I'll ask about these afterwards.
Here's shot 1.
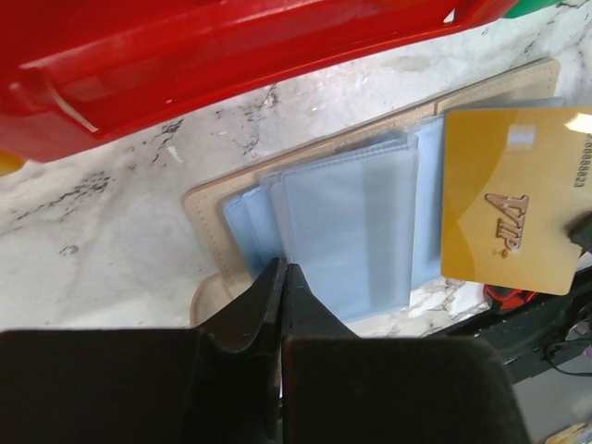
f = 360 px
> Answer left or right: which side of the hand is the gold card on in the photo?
Right.
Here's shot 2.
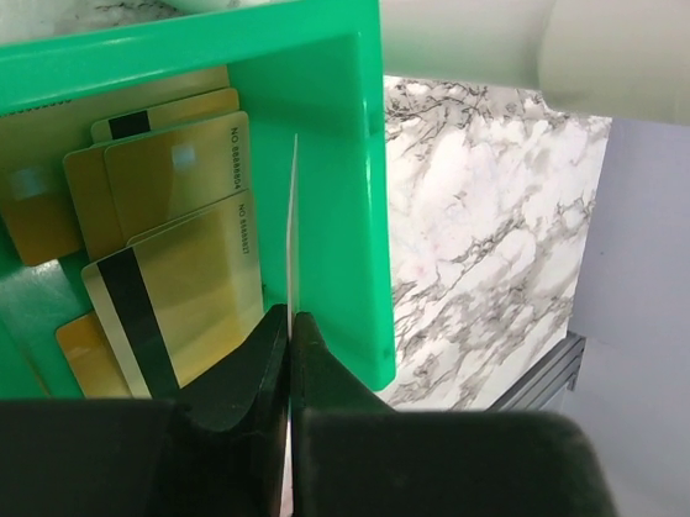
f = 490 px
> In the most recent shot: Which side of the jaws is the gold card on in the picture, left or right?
Left.
